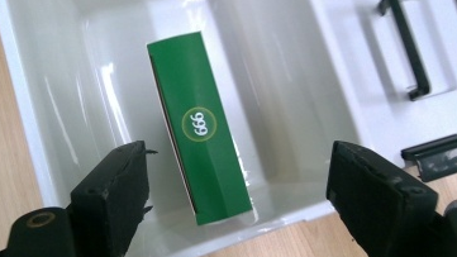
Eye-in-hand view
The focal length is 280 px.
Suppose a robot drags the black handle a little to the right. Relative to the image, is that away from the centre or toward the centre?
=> Away from the centre.
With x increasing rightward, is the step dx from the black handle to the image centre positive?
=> No.
